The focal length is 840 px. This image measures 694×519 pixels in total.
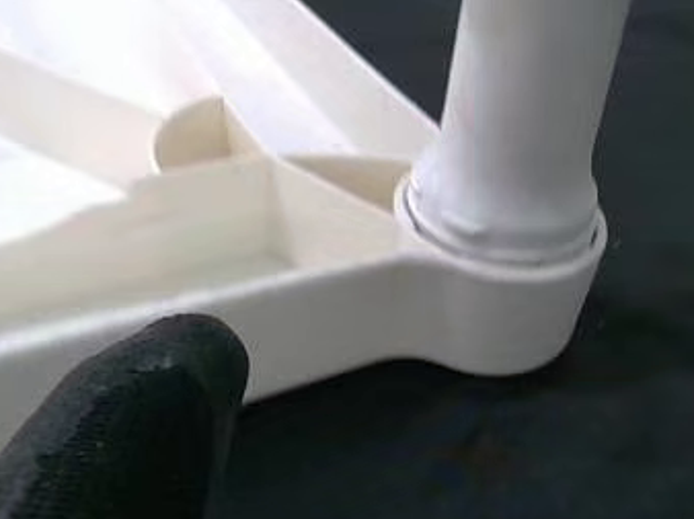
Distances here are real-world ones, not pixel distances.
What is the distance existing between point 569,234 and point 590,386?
0.180 feet

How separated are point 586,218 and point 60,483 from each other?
158mm

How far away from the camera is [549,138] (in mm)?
188

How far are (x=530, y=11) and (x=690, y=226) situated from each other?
163 mm

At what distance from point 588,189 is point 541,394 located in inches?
2.41

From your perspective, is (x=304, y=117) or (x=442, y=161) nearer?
(x=442, y=161)

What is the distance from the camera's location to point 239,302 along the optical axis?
0.186 meters

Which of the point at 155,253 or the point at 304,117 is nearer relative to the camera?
the point at 155,253

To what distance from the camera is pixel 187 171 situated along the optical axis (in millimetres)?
218

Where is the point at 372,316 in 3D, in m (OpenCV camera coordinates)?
(0.007, 0.014, 0.205)

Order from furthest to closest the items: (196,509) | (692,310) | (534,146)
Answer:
(692,310) > (534,146) > (196,509)

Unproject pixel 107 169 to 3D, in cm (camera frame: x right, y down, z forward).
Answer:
(-7.4, -2.8, 27.0)

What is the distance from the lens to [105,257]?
22.3 centimetres

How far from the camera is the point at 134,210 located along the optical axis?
218mm

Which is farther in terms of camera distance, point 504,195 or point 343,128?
point 343,128

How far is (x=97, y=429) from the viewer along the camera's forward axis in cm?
7.4

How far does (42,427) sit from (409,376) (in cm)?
16.2

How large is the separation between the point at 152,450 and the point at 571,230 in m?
0.144

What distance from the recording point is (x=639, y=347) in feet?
0.804

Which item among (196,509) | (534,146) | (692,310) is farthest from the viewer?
(692,310)

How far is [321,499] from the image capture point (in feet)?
0.653

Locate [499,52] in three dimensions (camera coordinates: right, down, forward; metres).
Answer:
(0.034, -0.046, 0.181)

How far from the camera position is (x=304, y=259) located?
235mm
